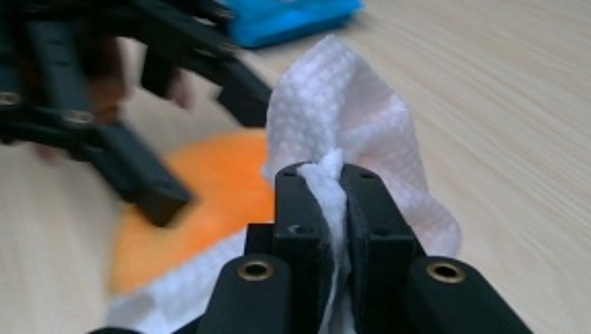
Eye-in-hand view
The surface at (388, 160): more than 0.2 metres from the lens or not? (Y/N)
N.
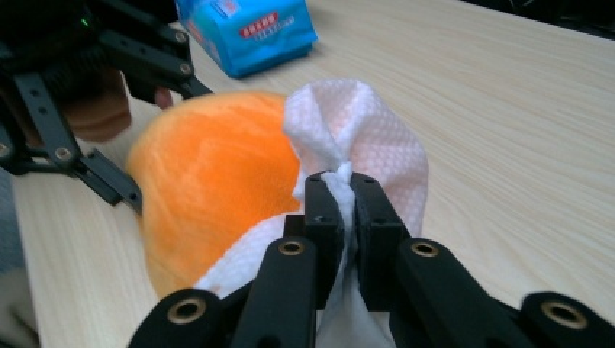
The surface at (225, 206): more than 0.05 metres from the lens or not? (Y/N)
Y.
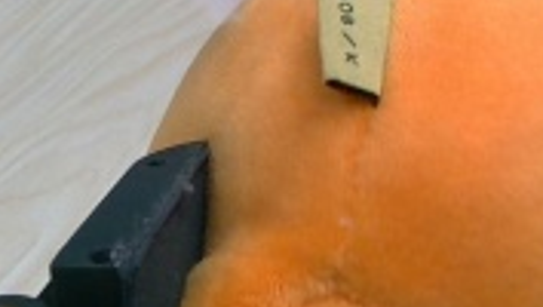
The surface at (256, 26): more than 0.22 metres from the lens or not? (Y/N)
N.
